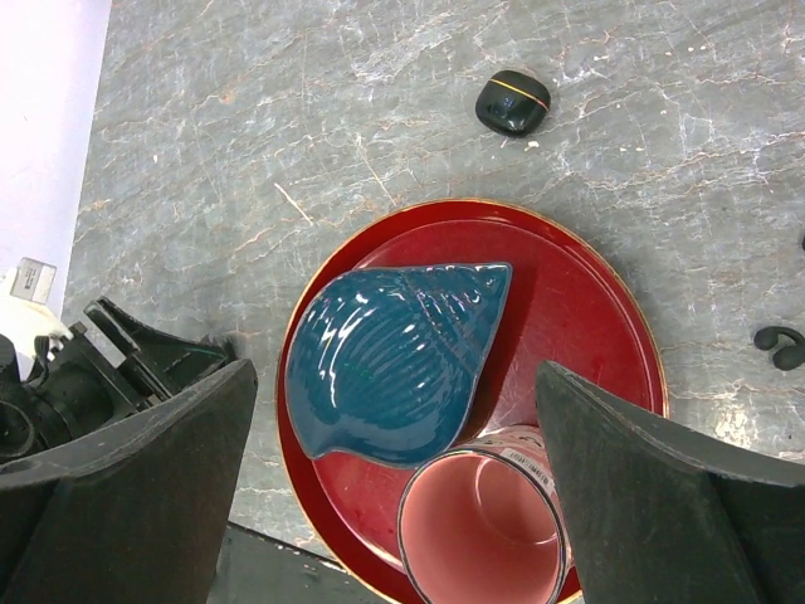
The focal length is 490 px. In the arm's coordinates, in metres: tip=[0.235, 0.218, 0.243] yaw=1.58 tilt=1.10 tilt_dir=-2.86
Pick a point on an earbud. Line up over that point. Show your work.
Earbud: pixel (789, 357)
Where the gripper would land: (551, 377)
Error right in the image ~ 0.137 m
Error up in the image ~ 0.009 m
Image right, in the arm's axes = (cos(yaw), sin(yaw)) = (cos(1.58), sin(1.58)) = (-0.009, 1.000)
Image up, in the arm's axes = (-sin(yaw), cos(yaw)) = (-1.000, -0.009)
Move = error right * image right + error up * image up = 0.137 * (-0.009, 1.000) + 0.009 * (-1.000, -0.009) = (-0.010, 0.137) m
Goal = tip + move = (0.235, 0.218) + (-0.010, 0.137) = (0.225, 0.355) m
Length of the move = sqrt((-0.010)**2 + 0.137**2) = 0.137 m
Lined up to begin with (within 0.02 m)? 0.137 >= 0.02, so no
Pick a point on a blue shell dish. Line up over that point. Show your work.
Blue shell dish: pixel (393, 342)
Where the gripper would land: (551, 377)
Error right in the image ~ -0.112 m
Error up in the image ~ 0.029 m
Image right, in the arm's axes = (cos(yaw), sin(yaw)) = (cos(1.58), sin(1.58)) = (-0.009, 1.000)
Image up, in the arm's axes = (-sin(yaw), cos(yaw)) = (-1.000, -0.009)
Move = error right * image right + error up * image up = -0.112 * (-0.009, 1.000) + 0.029 * (-1.000, -0.009) = (-0.028, -0.112) m
Goal = tip + move = (0.235, 0.218) + (-0.028, -0.112) = (0.207, 0.106) m
Length of the move = sqrt((-0.028)**2 + (-0.112)**2) = 0.115 m
Lined up to begin with (within 0.02 m)? 0.115 >= 0.02, so no
